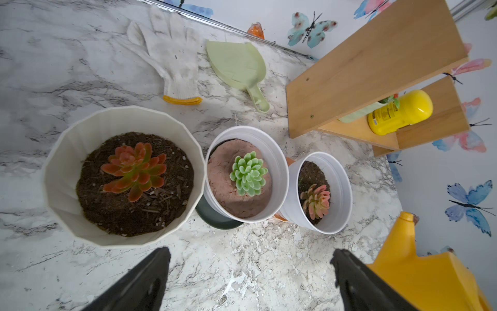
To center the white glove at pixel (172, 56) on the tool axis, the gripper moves 160 millimetres left and 101 millimetres up.
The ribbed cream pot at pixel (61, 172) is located 199 millimetres from the end effector's fingertips.
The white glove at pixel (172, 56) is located 392 millimetres from the end effector's fingertips.
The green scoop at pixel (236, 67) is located 423 millimetres from the end effector's fingertips.
